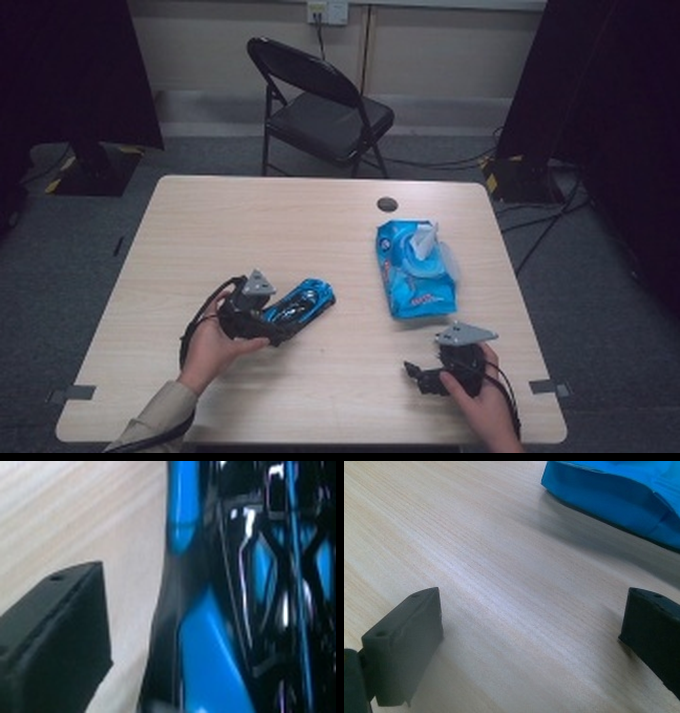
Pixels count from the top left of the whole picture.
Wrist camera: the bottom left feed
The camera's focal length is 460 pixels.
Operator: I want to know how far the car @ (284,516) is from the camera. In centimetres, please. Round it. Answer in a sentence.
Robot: The estimated depth of the car @ (284,516) from the camera is 11 cm.
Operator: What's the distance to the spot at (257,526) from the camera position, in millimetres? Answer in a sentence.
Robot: The spot at (257,526) is at a depth of 106 mm.
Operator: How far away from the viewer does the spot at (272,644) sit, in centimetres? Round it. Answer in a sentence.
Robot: The spot at (272,644) is at a depth of 10 cm.
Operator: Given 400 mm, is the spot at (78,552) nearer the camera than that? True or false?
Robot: True
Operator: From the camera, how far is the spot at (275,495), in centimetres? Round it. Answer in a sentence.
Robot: The range from the camera to the spot at (275,495) is 11 cm.
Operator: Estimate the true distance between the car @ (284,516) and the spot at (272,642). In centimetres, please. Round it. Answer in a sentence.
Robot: From the car @ (284,516) to the spot at (272,642) it is 3 cm.
